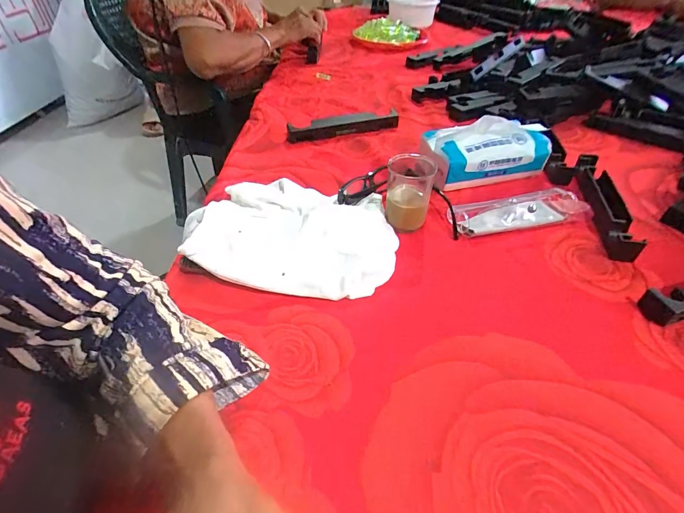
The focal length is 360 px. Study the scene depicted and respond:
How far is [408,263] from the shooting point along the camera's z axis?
394 millimetres

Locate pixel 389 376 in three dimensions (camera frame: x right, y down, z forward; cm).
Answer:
(4.0, 10.1, 30.1)

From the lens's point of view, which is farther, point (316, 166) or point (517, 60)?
point (517, 60)

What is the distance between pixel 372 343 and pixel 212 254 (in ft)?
0.62

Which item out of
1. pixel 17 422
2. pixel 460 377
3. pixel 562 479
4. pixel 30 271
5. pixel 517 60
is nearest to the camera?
pixel 17 422

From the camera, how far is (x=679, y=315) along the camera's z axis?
323mm

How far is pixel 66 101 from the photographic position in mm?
1688

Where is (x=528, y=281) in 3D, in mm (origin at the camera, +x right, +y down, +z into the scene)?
(190, 25, 363)

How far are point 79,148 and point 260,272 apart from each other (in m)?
1.88

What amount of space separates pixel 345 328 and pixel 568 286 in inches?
9.02

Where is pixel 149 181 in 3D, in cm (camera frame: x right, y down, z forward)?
(-75.0, -29.2, 139.0)

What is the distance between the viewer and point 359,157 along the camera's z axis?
1.829ft

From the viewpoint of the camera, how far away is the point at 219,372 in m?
0.26

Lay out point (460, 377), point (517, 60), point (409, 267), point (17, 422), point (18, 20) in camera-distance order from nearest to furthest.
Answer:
point (17, 422) → point (460, 377) → point (409, 267) → point (517, 60) → point (18, 20)

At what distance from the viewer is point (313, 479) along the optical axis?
0.25 meters

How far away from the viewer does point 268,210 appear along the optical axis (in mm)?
426

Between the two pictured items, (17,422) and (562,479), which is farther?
(562,479)

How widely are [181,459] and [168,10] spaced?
2.767ft

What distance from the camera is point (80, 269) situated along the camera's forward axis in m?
0.25

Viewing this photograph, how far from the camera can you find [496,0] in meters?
1.10

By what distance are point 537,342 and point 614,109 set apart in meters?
0.51

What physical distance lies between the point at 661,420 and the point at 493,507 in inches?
5.99

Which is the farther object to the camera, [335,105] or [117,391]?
[335,105]
